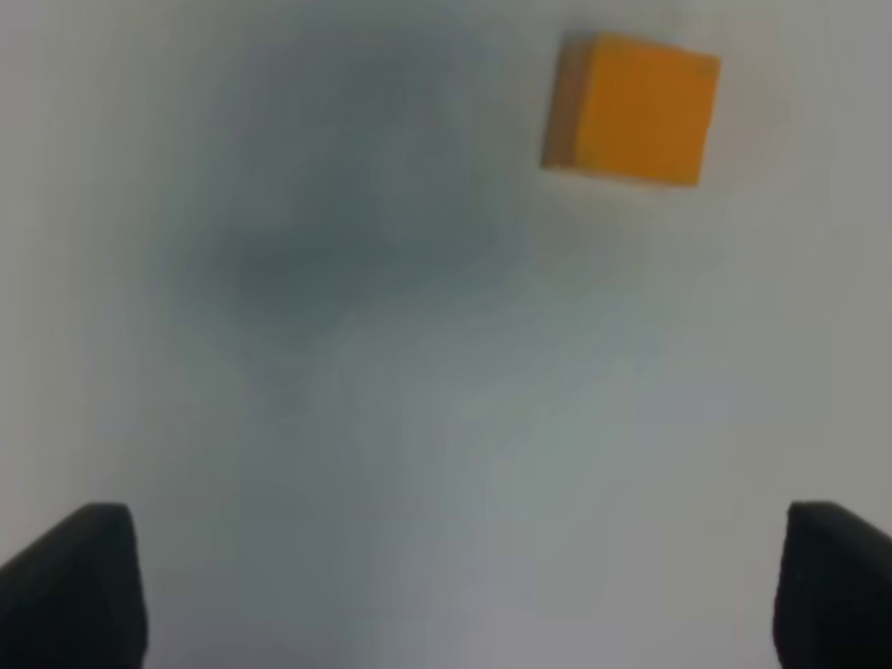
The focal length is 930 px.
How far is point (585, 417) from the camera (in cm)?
33.5
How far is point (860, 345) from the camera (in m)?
0.352
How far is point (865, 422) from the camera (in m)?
0.354
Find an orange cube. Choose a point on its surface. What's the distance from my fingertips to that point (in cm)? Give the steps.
Where the fingertips would meet: at (470, 532), depth ≈ 12.4 cm
Orange cube: at (632, 106), depth ≈ 28.9 cm
Ahead = object depth - fingertip depth = 28.9 - 12.4 = 16.5 cm
Right of the fingertips ≈ 5.5 cm
Down from the fingertips ≈ -9.1 cm
Distance = sqrt(ahead^2 + right^2 + down^2) = sqrt(16.5^2 + 5.5^2 + (-9.1)^2) = 19.6 cm
